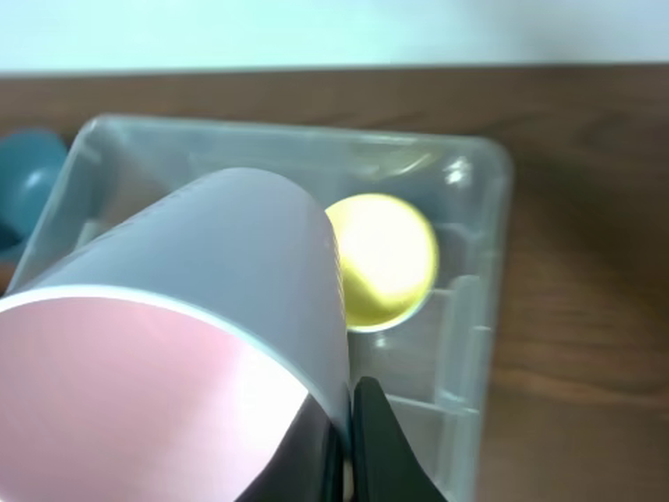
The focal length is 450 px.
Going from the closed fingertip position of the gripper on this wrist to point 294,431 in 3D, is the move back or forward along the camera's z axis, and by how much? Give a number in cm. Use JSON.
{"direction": "back", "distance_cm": 2.1}

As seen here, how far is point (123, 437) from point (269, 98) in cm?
50.7

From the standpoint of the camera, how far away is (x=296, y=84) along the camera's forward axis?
0.566 m

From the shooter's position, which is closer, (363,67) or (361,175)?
(361,175)

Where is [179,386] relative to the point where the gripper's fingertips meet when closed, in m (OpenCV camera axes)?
(-0.050, 0.008, 0.048)

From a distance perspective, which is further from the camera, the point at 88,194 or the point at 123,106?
the point at 123,106

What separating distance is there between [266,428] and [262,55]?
0.505 metres

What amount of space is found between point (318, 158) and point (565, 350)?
27.3cm

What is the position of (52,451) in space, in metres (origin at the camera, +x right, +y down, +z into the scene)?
(-0.068, 0.048, 0.109)

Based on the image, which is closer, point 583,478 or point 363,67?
point 583,478

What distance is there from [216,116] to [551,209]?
41.2 centimetres

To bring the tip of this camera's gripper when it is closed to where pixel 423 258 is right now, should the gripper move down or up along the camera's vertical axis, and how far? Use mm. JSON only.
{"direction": "up", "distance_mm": 28}

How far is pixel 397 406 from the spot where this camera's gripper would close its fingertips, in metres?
0.334

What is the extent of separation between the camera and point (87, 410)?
0.394 ft

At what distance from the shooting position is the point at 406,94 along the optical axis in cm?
52.0

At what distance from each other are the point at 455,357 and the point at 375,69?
348mm

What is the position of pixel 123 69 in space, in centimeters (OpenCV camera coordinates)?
(-29.2, -25.2, 62.6)

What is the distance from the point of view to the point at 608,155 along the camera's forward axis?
17.23 inches

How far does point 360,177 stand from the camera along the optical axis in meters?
0.426

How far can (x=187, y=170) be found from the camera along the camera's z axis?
439mm

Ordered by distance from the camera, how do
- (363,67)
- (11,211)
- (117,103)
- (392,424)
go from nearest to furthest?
1. (392,424)
2. (363,67)
3. (11,211)
4. (117,103)

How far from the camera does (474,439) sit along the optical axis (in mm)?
383

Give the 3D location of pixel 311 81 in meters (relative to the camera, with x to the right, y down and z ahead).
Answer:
(-0.028, -0.211, 0.561)

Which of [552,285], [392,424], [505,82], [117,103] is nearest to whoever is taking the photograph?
[392,424]

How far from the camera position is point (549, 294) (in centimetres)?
40.8

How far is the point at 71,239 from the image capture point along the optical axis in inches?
16.68

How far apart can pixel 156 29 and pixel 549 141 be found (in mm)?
466
